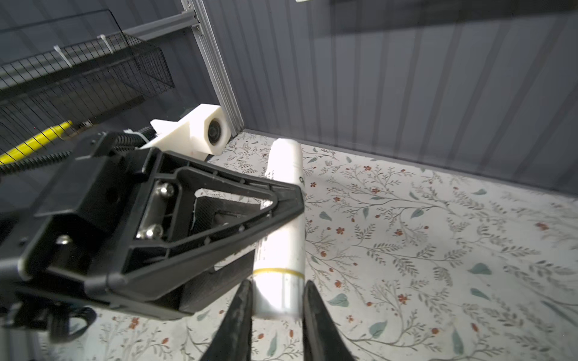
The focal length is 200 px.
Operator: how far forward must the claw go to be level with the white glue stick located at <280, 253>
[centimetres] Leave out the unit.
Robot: 0.6
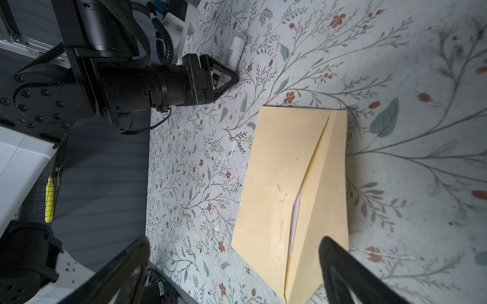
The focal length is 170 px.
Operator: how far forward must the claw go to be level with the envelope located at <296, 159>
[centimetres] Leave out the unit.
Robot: 11.7
